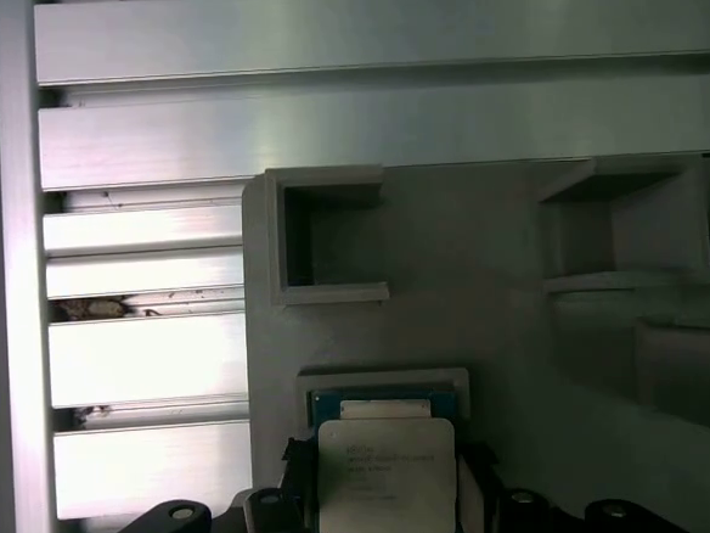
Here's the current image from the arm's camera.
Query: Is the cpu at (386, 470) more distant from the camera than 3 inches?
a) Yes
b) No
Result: a) Yes
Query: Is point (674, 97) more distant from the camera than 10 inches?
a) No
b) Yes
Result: a) No
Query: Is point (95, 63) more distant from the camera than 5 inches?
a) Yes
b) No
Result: a) Yes
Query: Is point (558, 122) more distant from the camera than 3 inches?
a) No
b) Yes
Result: b) Yes
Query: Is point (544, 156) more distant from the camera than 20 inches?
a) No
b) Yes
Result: a) No
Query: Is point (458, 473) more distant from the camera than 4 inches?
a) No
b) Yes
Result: b) Yes
